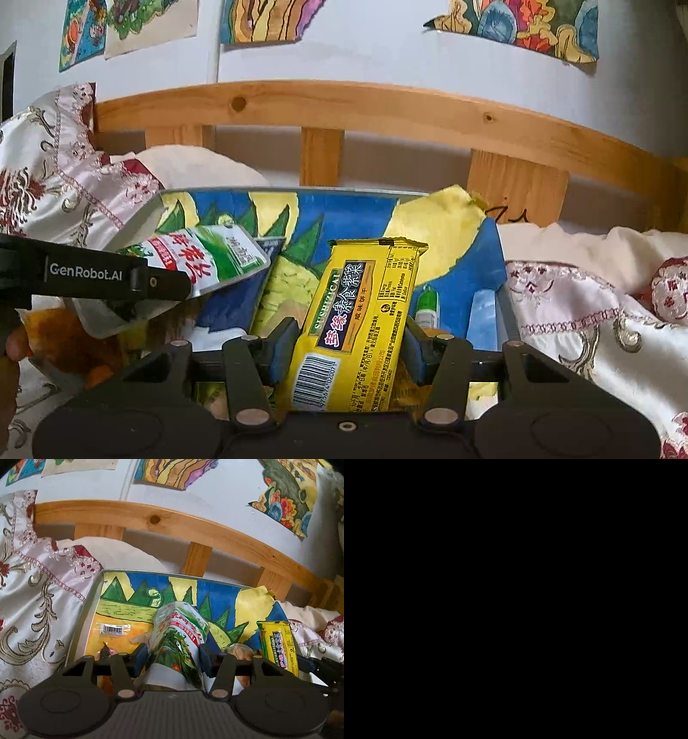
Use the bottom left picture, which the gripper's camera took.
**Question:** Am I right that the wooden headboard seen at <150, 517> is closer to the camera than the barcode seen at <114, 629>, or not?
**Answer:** nope

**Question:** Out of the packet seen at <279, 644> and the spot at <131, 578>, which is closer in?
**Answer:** the packet seen at <279, 644>

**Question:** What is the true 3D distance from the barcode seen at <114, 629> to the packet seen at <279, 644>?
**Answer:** 22.2cm

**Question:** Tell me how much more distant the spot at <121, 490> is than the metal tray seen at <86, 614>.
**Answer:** 8.3cm

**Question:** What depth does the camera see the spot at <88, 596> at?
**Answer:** 21.2cm

